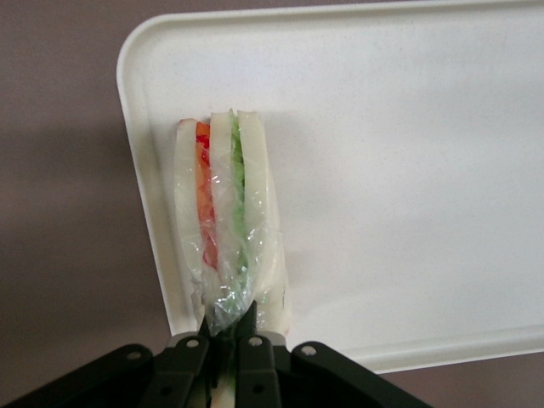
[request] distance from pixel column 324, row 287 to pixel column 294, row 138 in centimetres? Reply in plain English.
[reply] A string stretched from pixel column 324, row 287 to pixel column 294, row 138 would measure 11.5 cm.
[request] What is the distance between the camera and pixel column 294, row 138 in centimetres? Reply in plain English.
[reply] Pixel column 294, row 138 sits 21.1 cm from the camera.
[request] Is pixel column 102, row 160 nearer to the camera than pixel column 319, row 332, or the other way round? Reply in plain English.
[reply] Comparing how far pixel column 319, row 332 and pixel column 102, row 160 are from the camera, the nearer is pixel column 102, row 160.
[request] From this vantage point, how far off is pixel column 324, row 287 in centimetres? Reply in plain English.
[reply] From the viewpoint of this photo, pixel column 324, row 287 is 25.1 cm away.
